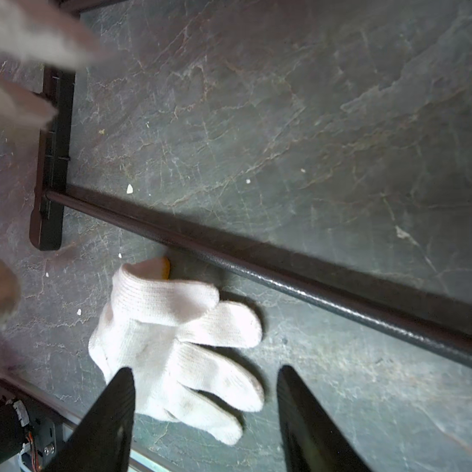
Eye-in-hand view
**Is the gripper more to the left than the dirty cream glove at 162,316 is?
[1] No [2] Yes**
1

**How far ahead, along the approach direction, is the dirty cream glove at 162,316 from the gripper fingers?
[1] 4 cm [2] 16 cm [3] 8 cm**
3

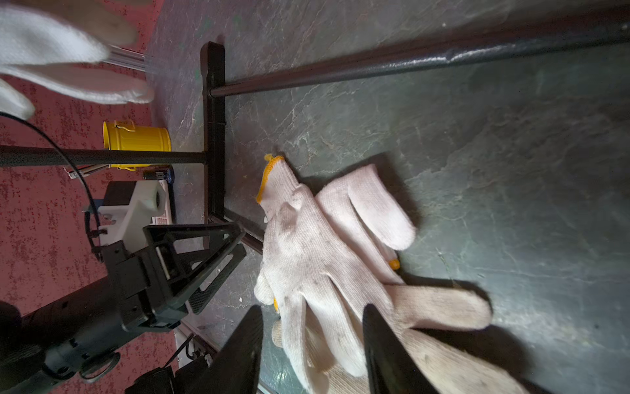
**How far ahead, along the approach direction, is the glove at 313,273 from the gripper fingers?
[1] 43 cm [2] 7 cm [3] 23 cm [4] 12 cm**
2

